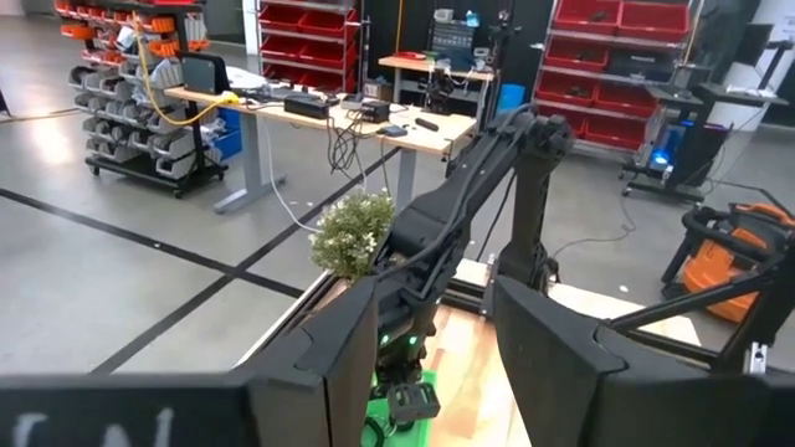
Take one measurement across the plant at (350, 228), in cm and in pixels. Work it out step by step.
Physical span ~ 15.3 cm
Edge pixels: (331, 270), (367, 194)
Span in the image = sqrt((367 - 331)**2 + (270 - 194)**2) = 84 px
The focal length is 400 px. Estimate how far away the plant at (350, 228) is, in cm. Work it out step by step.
Depth = focal length * physical span / span in the image = 400 * 15.3 / 84 = 72.9 cm
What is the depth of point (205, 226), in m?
2.635
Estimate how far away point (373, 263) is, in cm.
44.1
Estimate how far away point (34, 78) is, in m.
4.775
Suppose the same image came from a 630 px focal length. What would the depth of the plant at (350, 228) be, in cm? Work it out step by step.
Depth = focal length * physical span / span in the image = 630 * 15.3 / 84 = 114.8 cm
